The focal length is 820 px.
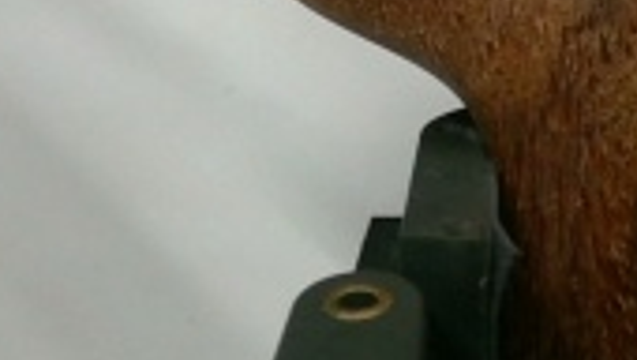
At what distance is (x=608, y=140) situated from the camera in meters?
0.07

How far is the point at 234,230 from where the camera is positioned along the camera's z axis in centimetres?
28.5

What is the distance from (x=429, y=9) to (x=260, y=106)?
259 millimetres

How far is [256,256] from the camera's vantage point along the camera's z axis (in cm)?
27.6

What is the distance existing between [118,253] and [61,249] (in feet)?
0.06

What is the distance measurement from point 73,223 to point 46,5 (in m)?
0.14

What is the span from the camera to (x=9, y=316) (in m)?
0.27

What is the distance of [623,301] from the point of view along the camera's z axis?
7.7 cm

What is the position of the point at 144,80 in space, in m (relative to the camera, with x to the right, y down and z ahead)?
(-0.067, -0.041, 0.348)

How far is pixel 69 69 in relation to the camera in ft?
1.17

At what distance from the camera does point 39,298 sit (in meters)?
0.28

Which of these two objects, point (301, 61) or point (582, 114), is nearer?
point (582, 114)

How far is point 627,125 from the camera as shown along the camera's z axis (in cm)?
7.0

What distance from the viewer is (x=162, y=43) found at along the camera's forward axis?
1.203 ft

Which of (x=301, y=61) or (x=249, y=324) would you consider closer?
(x=249, y=324)

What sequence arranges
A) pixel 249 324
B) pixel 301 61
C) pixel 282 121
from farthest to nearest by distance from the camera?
pixel 301 61, pixel 282 121, pixel 249 324

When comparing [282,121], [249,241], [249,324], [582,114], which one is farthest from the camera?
[282,121]

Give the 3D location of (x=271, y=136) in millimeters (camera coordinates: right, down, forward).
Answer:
(-16, -17, 317)

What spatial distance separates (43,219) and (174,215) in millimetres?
43

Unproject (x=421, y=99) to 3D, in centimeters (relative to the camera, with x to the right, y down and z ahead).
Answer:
(4.2, -3.2, 32.5)

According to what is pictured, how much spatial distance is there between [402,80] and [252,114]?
0.200 ft

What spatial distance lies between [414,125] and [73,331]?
0.442 ft
